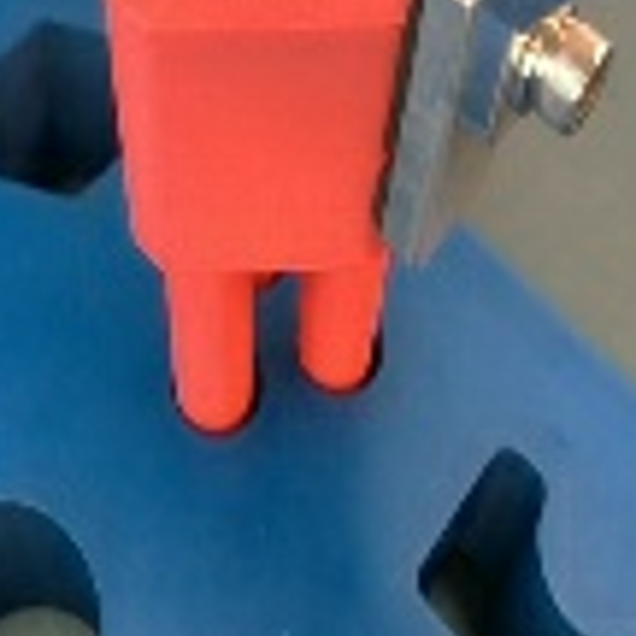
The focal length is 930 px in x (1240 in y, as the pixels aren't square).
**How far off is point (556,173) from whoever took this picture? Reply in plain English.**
It's about 281 millimetres away.

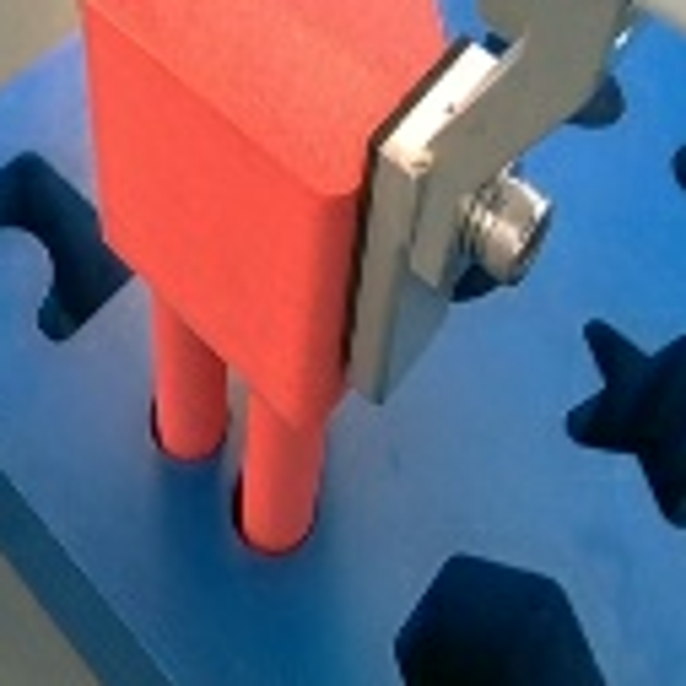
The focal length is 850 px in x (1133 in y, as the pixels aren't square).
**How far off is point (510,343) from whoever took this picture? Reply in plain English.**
It's about 217 millimetres away.

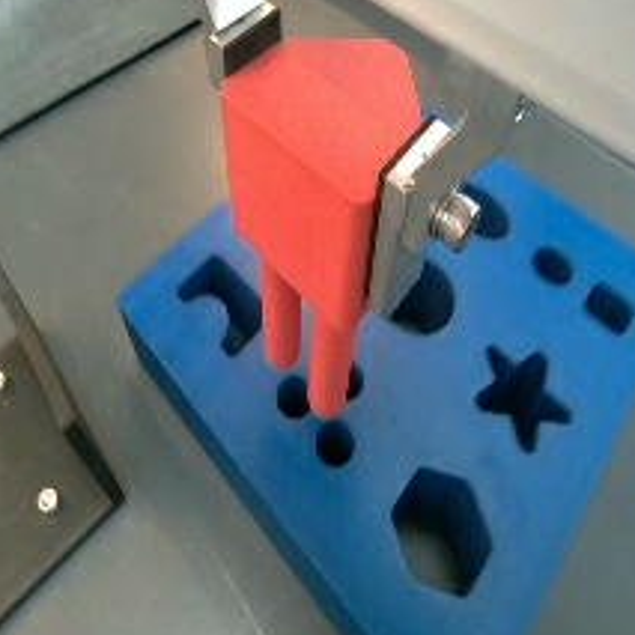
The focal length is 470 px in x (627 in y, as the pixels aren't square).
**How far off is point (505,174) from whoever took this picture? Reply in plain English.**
It's about 306 millimetres away.

